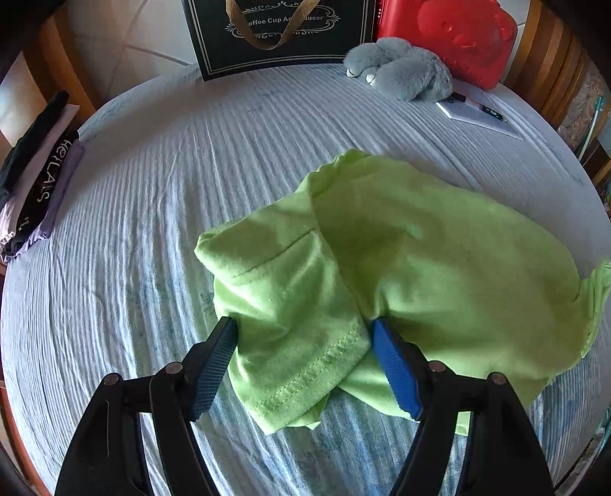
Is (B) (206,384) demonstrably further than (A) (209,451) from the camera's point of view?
No

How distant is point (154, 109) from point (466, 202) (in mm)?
425

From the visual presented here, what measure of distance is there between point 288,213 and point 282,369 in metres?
0.076

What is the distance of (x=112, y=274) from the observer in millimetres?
155

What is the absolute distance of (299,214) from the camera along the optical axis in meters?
0.110

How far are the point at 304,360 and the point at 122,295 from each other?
154 millimetres

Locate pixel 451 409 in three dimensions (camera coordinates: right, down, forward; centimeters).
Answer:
(4.5, 4.5, 5.0)

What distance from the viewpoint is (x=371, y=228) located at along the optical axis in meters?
0.127

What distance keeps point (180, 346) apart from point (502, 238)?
238 millimetres

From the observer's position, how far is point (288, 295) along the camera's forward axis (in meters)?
0.103

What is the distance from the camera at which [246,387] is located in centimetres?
10.6

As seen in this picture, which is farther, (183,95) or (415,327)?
(183,95)

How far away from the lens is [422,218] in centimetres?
13.1

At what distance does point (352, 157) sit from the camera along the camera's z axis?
0.513ft

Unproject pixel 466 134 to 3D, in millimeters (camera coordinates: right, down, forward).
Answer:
(211, -161, 215)

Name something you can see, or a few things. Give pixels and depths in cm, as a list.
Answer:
- round table (153, 213): 17.7 cm
- lime-green cotton T-shirt (401, 267): 11.6 cm

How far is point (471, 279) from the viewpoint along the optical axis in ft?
0.365

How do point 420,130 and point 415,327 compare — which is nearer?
point 415,327
